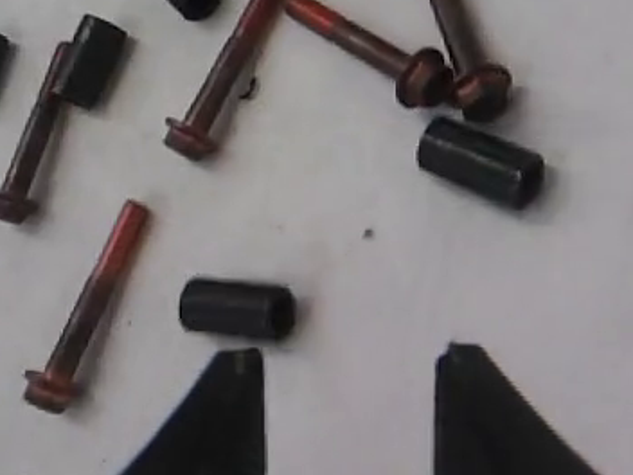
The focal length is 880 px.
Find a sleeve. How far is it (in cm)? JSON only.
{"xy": [238, 306], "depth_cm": 28.7}
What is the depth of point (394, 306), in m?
0.279
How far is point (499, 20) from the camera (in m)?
0.295
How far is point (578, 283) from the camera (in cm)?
25.6
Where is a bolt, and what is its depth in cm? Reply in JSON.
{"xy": [85, 303], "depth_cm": 32.2}
